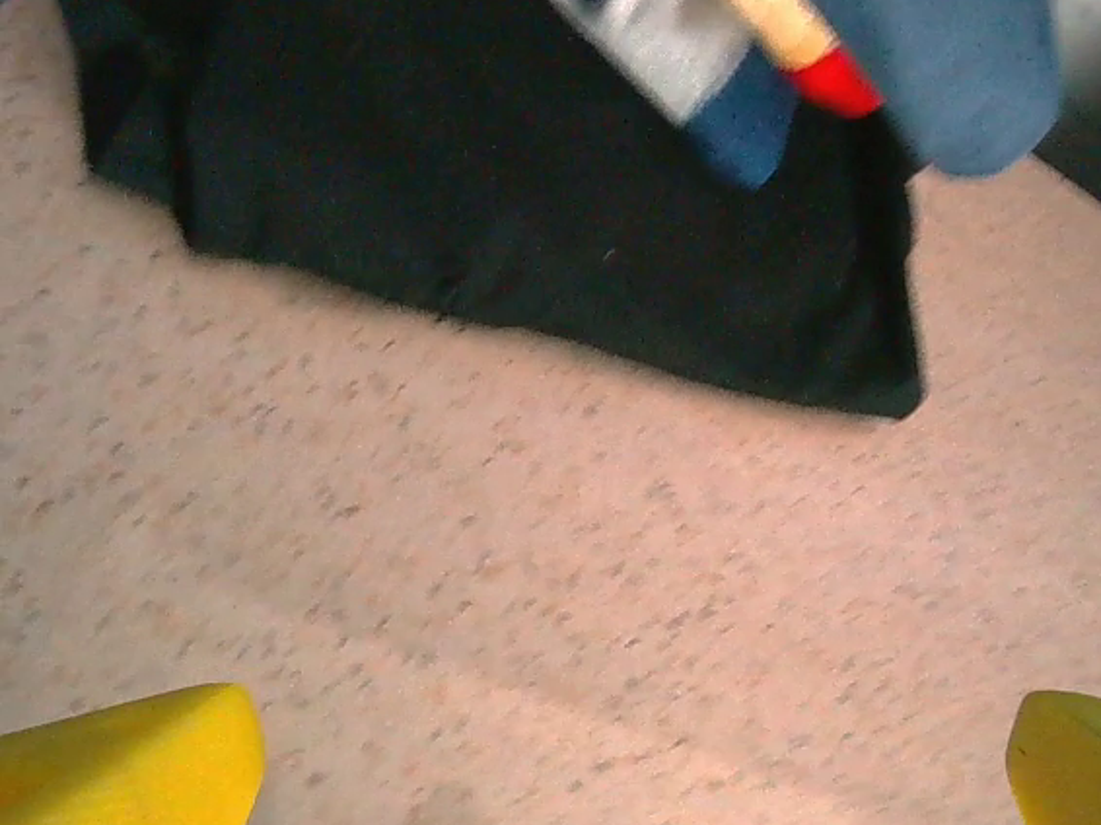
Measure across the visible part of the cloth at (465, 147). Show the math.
True span ≈ 25.2 cm
Opposite edges: (70, 46), (905, 261)
Span in pixels = √((905 - 70)² + (261 - 46)²) = 862 px
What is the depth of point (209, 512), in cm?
17.4
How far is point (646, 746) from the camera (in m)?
0.20
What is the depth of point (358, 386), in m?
0.20
